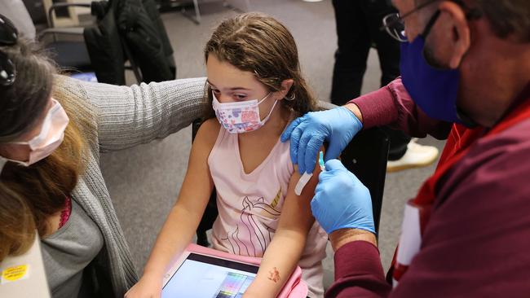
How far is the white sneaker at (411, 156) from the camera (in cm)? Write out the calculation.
Edge pixels: (387, 161), (439, 151)
Physical size across the line of sight ≈ 27.8 cm
Size in the image = √((439 − 387)² + (161 − 151)²) = 53 px
Focal length ≈ 490 px
Distance from the camera = focal length × physical size ÷ size in the image = 490 × 27.8 ÷ 53 = 257.0 cm
